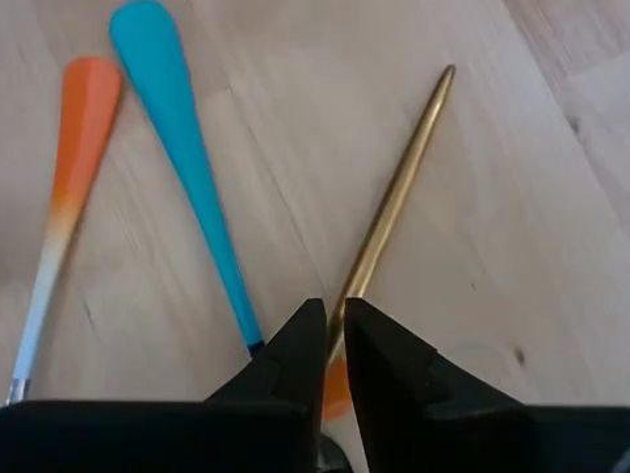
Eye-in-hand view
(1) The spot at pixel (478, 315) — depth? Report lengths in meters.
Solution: Maybe 0.131 meters.
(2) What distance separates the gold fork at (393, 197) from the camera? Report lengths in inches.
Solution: Somewhere near 5.1 inches.
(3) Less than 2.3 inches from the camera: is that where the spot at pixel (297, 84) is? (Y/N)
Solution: N
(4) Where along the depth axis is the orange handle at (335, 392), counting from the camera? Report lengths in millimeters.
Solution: The depth is 122 millimeters.
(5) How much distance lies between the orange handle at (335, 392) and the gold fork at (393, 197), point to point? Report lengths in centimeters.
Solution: ~6.0 centimeters
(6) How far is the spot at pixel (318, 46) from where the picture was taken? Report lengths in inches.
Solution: I'd estimate 5.3 inches.
